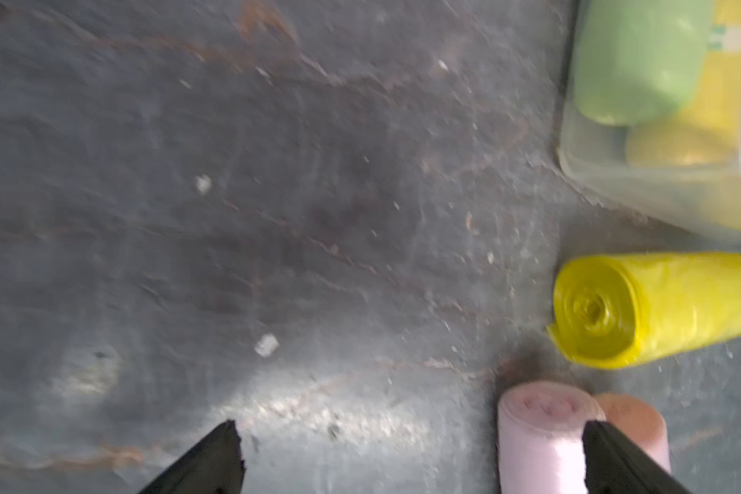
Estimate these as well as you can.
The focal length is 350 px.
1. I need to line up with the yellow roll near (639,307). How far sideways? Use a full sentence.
The horizontal offset in the image from the tool tip to the yellow roll near (639,307) is 0.10 meters right.
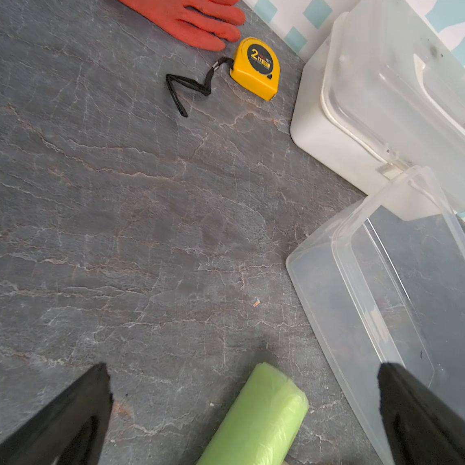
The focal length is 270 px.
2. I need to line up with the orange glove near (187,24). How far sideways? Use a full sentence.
The horizontal offset in the image from the tool tip to the orange glove near (187,24) is 0.06 meters left.
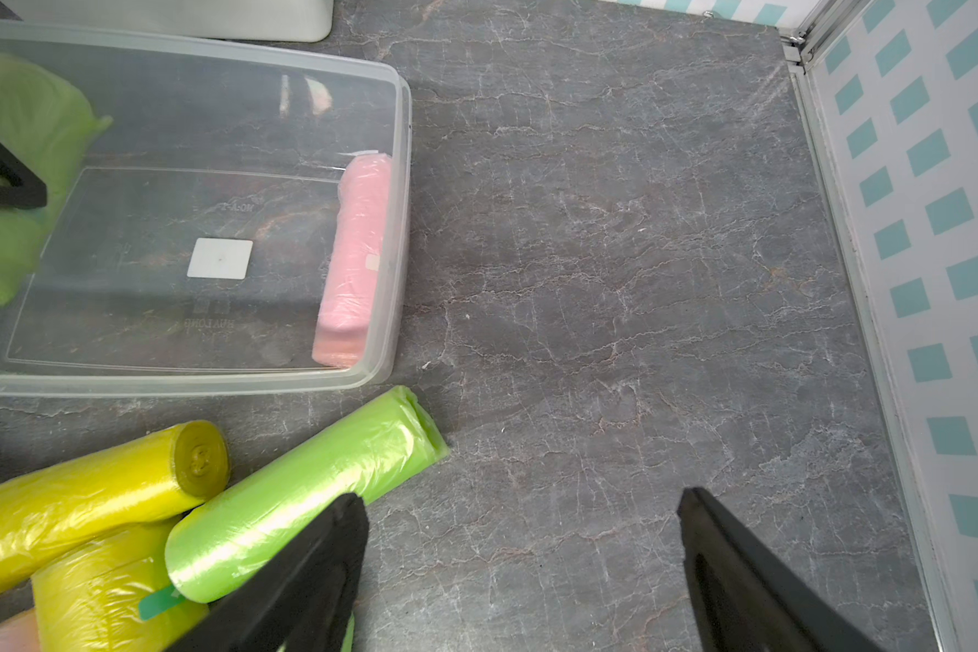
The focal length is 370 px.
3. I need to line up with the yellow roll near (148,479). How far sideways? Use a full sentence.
The horizontal offset in the image from the tool tip to the yellow roll near (148,479) is 0.20 meters left.
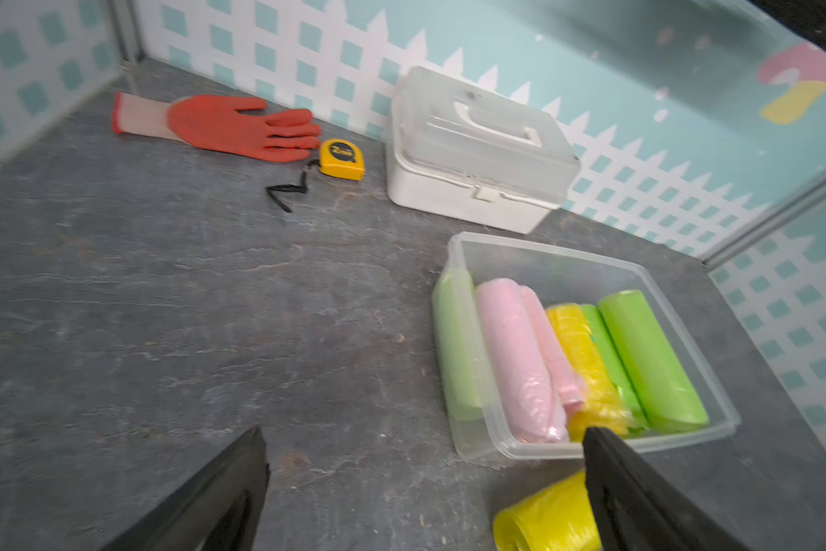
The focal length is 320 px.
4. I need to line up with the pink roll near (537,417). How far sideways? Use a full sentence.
The horizontal offset in the image from the tool tip to the pink roll near (537,417) is 0.09 meters right.
